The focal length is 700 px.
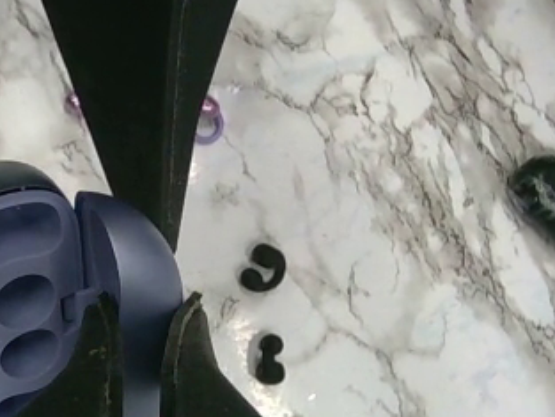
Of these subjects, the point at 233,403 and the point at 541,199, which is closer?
the point at 233,403

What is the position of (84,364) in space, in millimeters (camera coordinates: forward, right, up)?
(105, -30, -24)

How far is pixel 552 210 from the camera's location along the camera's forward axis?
402 mm

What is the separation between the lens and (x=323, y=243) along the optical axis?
0.394 metres

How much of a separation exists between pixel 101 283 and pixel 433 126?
1.030ft

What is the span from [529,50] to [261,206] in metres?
0.187

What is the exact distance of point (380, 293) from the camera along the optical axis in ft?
1.309

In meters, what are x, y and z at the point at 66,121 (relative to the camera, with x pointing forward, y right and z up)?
(0.367, -0.114, 0.047)

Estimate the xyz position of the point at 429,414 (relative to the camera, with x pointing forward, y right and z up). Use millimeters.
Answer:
(399, 84, -115)

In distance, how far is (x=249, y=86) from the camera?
0.392 meters

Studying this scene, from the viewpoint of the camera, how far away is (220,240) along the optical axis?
1.248 feet

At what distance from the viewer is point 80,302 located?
144 millimetres

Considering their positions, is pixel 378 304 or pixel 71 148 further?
pixel 378 304

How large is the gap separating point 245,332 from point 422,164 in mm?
140

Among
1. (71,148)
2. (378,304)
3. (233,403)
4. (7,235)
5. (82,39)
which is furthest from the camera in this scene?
(378,304)

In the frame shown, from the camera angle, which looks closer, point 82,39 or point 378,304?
point 82,39

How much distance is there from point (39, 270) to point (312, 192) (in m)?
0.270

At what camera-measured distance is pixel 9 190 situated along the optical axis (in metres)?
0.126

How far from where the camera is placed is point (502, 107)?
42.7 centimetres

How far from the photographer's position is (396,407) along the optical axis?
0.395 meters

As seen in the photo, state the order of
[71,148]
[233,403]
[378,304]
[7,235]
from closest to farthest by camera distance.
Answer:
[233,403] < [7,235] < [71,148] < [378,304]

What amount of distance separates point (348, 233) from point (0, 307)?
27.9 cm

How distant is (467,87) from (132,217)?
0.329 m
